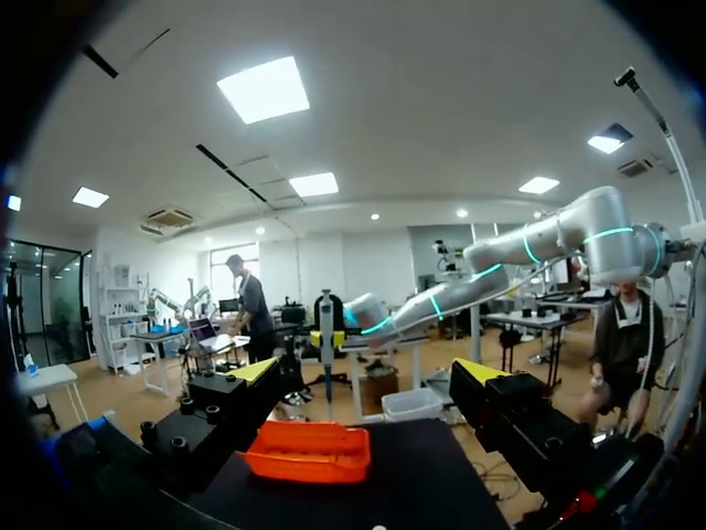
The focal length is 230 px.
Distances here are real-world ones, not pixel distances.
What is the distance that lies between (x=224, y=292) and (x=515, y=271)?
24.891 feet

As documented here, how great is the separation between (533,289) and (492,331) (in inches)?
49.05

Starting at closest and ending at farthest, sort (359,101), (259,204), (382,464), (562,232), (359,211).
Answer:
(562,232)
(382,464)
(359,101)
(259,204)
(359,211)

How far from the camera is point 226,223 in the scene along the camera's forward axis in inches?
145.43

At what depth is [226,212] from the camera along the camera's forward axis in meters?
3.40

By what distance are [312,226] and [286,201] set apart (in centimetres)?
127.0

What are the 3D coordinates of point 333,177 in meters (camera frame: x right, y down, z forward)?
(-0.406, -1.315, 2.895)

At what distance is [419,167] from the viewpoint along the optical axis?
280.6 centimetres

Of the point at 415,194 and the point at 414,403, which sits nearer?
the point at 414,403

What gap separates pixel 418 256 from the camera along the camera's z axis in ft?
17.58

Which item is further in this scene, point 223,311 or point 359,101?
point 223,311

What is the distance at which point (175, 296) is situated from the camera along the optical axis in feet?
13.25

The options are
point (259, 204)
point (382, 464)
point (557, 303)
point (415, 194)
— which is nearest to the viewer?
point (382, 464)

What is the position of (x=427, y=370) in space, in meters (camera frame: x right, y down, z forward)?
(0.846, 1.260, 2.897)

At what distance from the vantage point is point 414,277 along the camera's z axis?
5.30 meters

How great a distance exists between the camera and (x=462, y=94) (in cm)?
139.6

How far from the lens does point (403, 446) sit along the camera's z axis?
0.48m

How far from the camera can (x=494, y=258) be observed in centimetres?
57.0

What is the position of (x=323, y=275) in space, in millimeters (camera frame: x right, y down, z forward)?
(-914, -24, 5234)

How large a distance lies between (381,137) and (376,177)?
0.93m

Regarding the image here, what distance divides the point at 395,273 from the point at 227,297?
4.28 metres

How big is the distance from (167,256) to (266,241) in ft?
8.34
